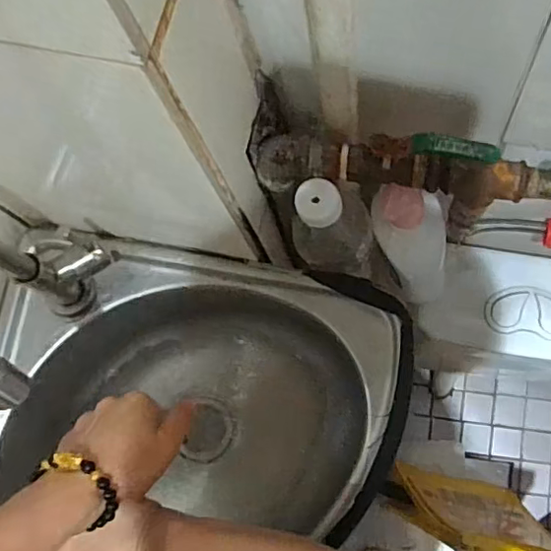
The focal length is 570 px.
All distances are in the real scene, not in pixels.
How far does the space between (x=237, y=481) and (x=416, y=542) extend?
2.746ft

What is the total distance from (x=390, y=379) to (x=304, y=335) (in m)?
0.138

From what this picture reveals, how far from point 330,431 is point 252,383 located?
9.5 cm

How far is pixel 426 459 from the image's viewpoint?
125.4cm

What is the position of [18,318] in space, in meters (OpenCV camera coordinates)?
(-0.203, 0.041, 0.513)

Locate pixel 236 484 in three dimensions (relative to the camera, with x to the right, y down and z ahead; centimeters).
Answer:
(-3.6, 21.4, 57.0)

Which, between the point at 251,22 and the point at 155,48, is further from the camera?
the point at 251,22

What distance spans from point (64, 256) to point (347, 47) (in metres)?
0.269

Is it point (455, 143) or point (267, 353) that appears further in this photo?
point (267, 353)

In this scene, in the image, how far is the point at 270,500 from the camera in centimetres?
55.8

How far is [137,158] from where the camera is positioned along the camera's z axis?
492 mm

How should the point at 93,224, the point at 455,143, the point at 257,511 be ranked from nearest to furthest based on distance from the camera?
1. the point at 455,143
2. the point at 93,224
3. the point at 257,511

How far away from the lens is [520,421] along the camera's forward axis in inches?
49.53

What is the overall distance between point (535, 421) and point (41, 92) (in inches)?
47.85

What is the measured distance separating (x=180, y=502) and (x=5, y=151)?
13.48 inches

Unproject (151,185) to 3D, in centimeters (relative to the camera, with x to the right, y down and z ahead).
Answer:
(-9.4, -6.8, 49.9)

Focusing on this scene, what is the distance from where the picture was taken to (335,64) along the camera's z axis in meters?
0.347

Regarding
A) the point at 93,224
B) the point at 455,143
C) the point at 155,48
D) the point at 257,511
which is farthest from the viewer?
the point at 257,511

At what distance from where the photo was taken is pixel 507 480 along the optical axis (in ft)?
4.025

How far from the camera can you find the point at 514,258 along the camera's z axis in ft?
2.017

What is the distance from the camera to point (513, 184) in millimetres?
378

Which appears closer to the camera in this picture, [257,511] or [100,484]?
[100,484]

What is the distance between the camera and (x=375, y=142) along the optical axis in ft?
1.246
